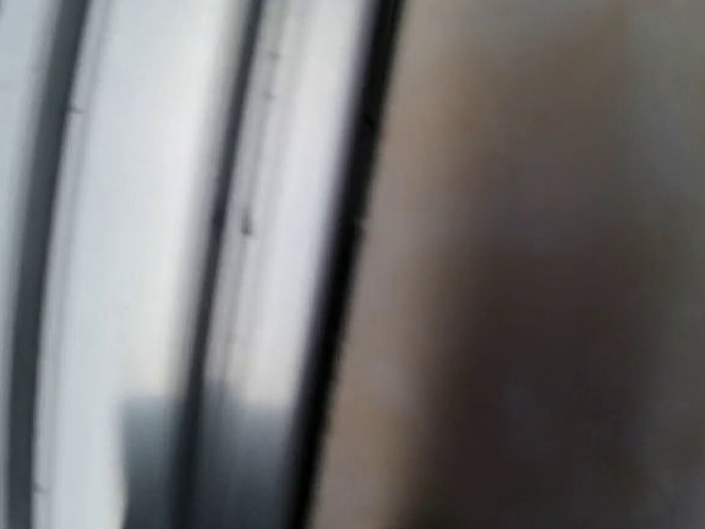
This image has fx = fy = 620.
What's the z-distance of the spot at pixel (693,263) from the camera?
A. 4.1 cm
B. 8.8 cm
B. 8.8 cm
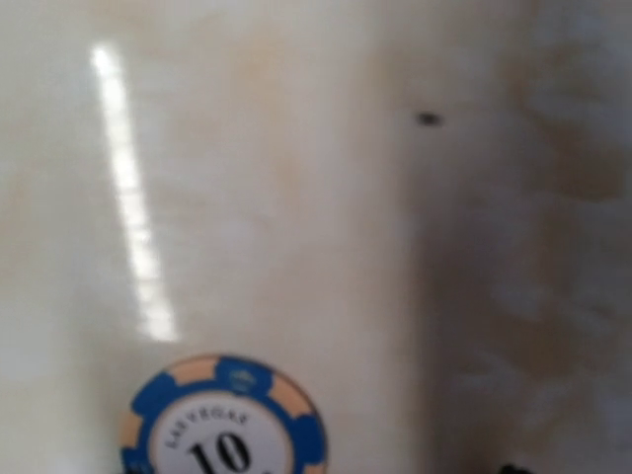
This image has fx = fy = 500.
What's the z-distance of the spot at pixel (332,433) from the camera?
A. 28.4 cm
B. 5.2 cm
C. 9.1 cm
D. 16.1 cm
C. 9.1 cm
